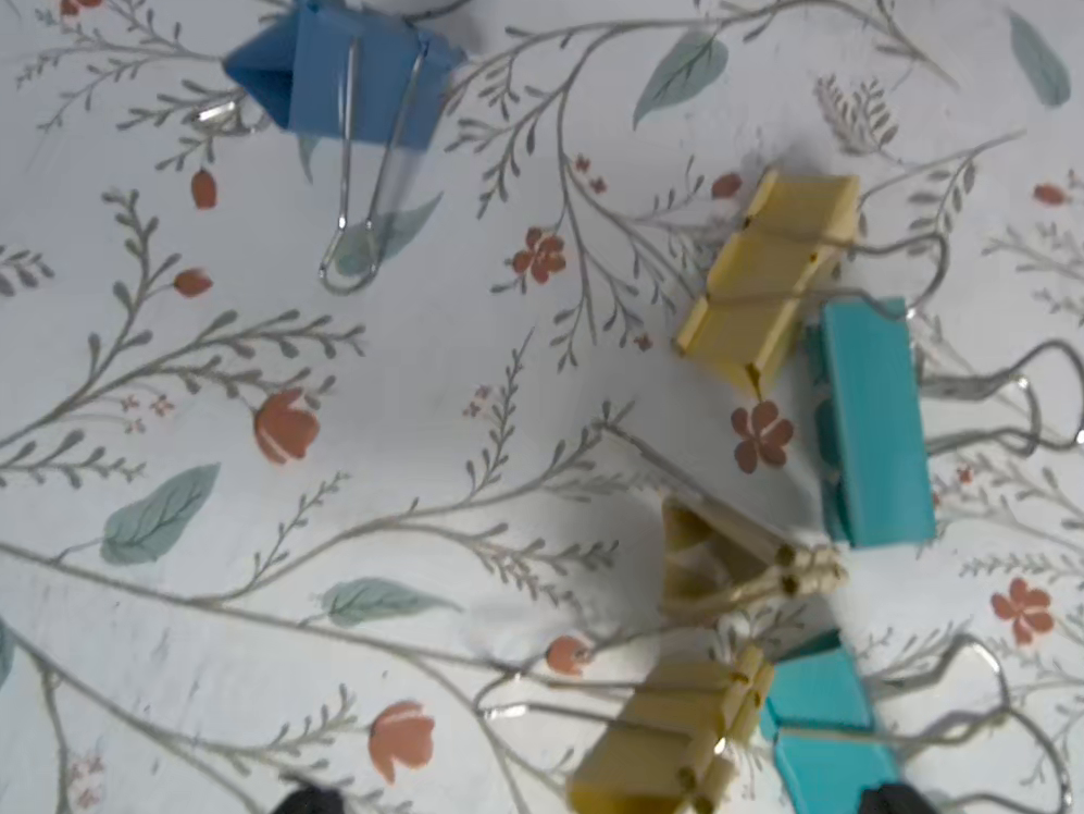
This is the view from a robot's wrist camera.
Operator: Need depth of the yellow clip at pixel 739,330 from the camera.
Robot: 6.7 in or so.
